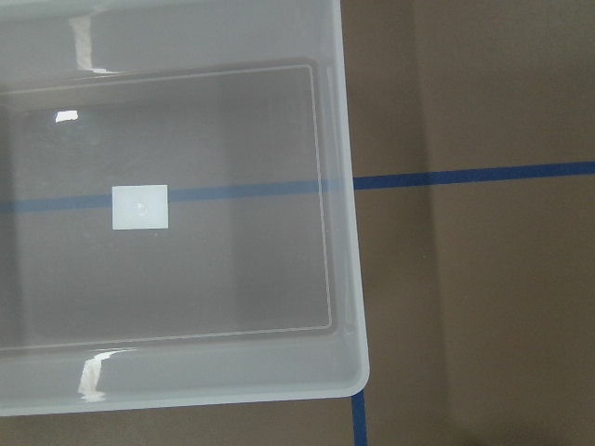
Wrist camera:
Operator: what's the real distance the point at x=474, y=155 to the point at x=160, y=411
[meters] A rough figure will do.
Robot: approximately 0.32 meters
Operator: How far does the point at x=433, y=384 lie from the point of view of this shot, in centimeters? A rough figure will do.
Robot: approximately 33 centimeters
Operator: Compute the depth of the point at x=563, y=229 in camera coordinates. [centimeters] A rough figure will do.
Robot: approximately 33 centimeters
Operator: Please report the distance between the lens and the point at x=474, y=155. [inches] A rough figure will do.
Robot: approximately 13 inches
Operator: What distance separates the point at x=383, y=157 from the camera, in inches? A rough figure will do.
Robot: approximately 13 inches
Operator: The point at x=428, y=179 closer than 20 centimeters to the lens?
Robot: no
